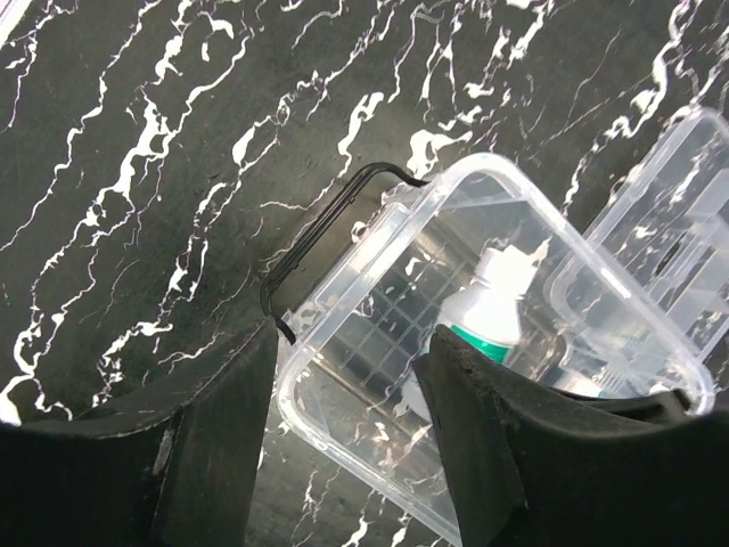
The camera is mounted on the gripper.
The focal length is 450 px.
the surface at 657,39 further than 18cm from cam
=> Yes
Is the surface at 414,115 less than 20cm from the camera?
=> No
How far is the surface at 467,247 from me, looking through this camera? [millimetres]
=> 344
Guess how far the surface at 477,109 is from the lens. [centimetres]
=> 33.5
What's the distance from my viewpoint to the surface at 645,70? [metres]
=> 0.362
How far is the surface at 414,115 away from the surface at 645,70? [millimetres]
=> 205
